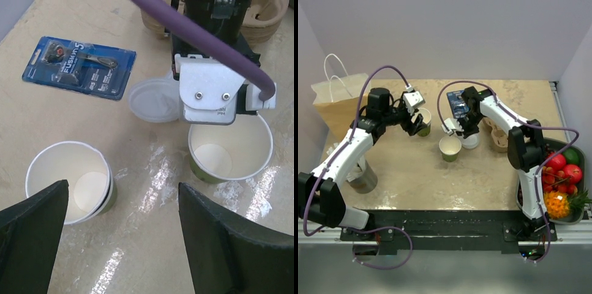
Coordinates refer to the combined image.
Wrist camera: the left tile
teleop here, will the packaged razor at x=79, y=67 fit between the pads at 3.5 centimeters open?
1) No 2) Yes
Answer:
1) No
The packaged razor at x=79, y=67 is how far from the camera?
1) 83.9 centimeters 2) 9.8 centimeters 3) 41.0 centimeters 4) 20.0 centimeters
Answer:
3) 41.0 centimeters
